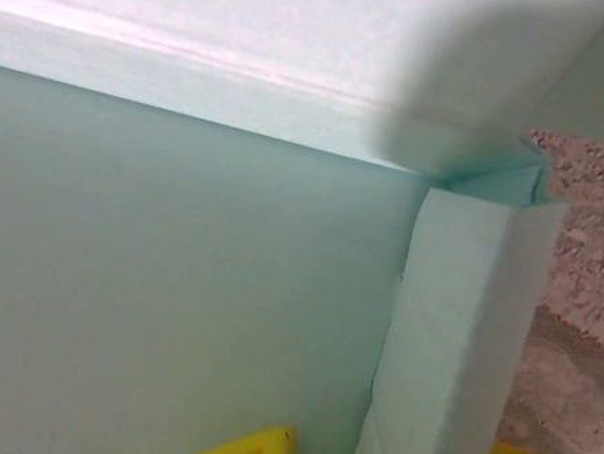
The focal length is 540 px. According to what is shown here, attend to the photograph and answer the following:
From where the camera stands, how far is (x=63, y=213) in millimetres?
91

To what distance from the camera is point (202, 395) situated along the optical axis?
9.3cm

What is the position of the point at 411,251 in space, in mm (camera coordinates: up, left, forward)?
(-4, -18, 84)

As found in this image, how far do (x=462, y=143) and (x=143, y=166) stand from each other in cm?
5.0

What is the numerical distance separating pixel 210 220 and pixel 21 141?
1.29 inches

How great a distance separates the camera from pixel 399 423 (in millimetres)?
67

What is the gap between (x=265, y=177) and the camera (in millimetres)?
87

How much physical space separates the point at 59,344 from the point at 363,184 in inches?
2.30

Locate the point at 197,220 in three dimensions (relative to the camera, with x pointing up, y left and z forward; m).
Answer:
(0.001, 0.017, 0.089)

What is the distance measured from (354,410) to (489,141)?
5.0 cm

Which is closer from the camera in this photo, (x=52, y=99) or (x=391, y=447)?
(x=391, y=447)

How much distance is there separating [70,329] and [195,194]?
1.26 inches

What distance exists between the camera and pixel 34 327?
94 millimetres

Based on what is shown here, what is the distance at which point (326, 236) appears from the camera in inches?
3.45

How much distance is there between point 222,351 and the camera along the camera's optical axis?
9.1 cm

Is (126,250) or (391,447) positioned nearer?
(391,447)

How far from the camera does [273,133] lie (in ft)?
0.280

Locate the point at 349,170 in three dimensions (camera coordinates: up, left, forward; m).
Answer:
(0.009, -0.008, 0.086)

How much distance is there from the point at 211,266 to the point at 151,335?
0.052ft

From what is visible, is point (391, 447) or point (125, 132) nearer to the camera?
point (391, 447)

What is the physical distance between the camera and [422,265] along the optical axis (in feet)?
0.245
